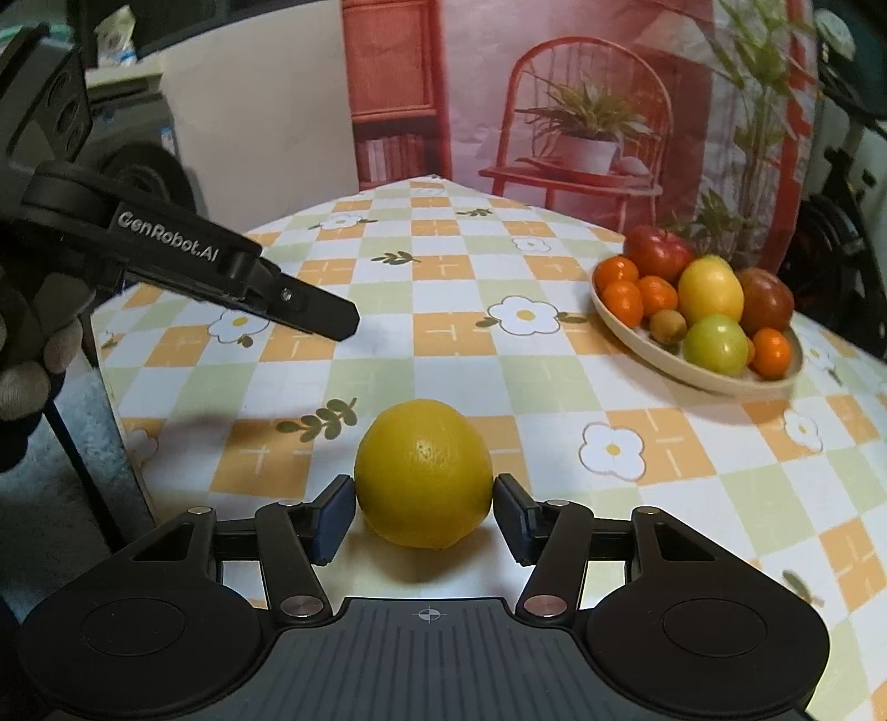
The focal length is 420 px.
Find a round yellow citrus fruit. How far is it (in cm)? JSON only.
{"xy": [423, 472], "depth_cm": 12.3}
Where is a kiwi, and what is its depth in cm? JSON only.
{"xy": [668, 325], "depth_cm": 25.3}
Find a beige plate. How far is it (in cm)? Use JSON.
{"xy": [654, 355], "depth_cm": 23.5}
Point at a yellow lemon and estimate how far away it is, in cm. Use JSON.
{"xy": [709, 289], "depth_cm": 24.4}
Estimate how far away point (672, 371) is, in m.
0.23
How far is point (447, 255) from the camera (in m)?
0.39
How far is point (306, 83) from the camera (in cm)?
90.9
